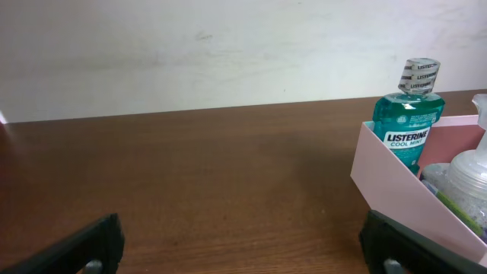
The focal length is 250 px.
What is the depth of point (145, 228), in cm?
31.1
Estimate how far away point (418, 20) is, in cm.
55.3
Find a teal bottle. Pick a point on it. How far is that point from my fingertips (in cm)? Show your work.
Where the fingertips would meet: at (241, 225), depth ≈ 9.5 cm
Teal bottle: at (408, 110), depth ≈ 27.8 cm
Forward = object depth - fingertip depth = 27.8 - 9.5 = 18.3 cm
Right of the fingertips ≈ 18.7 cm
Down from the fingertips ≈ -6.4 cm
Total distance = √(forward² + right² + down²) = √(18.3² + 18.7² + (-6.4)²) = 26.9 cm
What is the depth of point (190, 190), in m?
0.367
